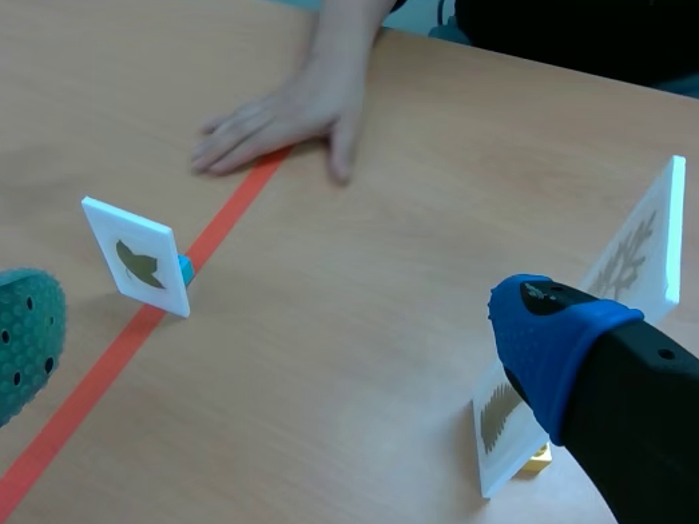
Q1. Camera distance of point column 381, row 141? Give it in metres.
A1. 0.508

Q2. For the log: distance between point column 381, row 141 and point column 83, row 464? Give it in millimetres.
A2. 368

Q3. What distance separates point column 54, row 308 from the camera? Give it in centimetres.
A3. 10.2

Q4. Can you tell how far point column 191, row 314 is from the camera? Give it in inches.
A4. 15.1

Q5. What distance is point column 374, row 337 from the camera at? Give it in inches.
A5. 14.9

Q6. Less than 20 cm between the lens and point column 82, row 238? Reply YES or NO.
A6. NO

